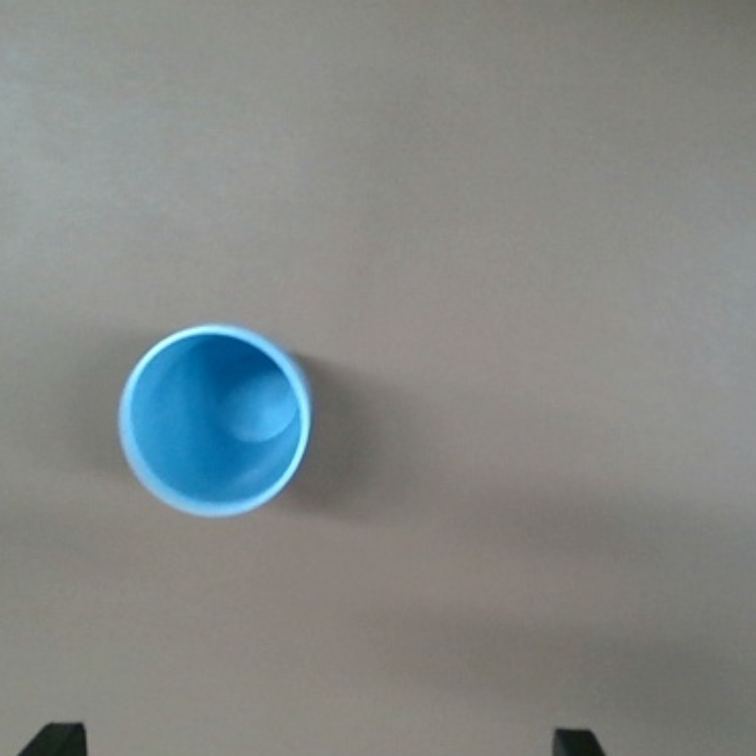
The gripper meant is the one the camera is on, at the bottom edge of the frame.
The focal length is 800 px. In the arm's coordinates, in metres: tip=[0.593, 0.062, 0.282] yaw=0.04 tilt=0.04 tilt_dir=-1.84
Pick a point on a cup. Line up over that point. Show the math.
Cup: pixel (216, 397)
Spot straight below the gripper: (360, 488)
Gap right in the image ≈ -0.077 m
Gap up in the image ≈ 0.051 m
Image right, in the arm's axes = (cos(yaw), sin(yaw)) = (cos(0.04), sin(0.04)) = (0.999, 0.040)
Image up, in the arm's axes = (-sin(yaw), cos(yaw)) = (-0.040, 0.999)
Move = gap right * image right + gap up * image up = -0.077 * (0.999, 0.040) + 0.051 * (-0.040, 0.999) = (-0.079, 0.048) m
Goal = tip + move = (0.593, 0.062) + (-0.079, 0.048) = (0.514, 0.110) m
Distance to move = sqrt((-0.079)^2 + 0.048^2) = 0.092 m
Lined up already (within 0.02 m)? 0.092 >= 0.02, so no
